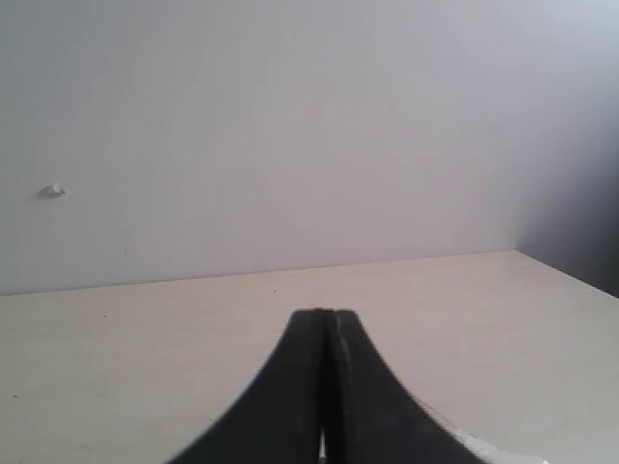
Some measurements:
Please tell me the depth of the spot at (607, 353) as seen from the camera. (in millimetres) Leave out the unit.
745

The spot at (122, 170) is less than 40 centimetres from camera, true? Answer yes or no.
No

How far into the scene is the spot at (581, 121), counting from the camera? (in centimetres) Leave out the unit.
100.3

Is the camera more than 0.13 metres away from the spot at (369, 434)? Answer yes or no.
No

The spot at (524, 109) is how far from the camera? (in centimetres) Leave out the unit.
91.4

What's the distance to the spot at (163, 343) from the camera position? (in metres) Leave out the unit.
0.600

